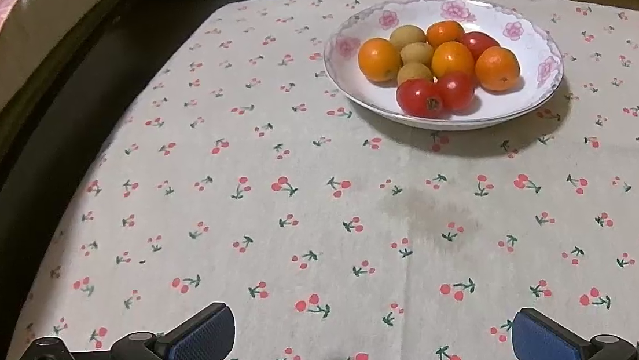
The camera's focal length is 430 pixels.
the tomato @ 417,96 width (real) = 1.2 inches
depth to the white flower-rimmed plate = 13.2 inches
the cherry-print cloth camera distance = 10.0 inches
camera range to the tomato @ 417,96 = 11.3 inches
